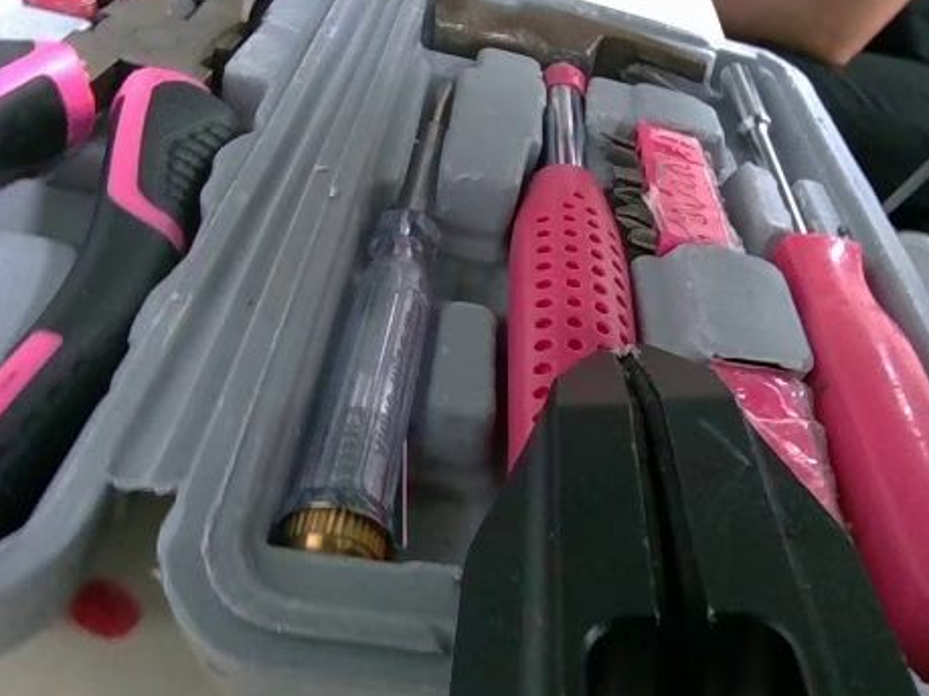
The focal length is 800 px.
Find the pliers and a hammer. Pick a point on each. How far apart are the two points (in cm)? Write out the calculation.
Pliers: at (7, 106), depth ≈ 12.0 cm
Hammer: at (470, 21), depth ≈ 20.2 cm
Gap in the image plane ≈ 7.5 cm
Depth gap = 20.2 - 12.0 = 8.2 cm
Total distance = √(gap in the image plane² + depth gap²) = √(7.5² + 8.2²) = 11.1 cm
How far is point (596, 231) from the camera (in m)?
0.15
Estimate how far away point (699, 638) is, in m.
0.06
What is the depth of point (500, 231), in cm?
14.7
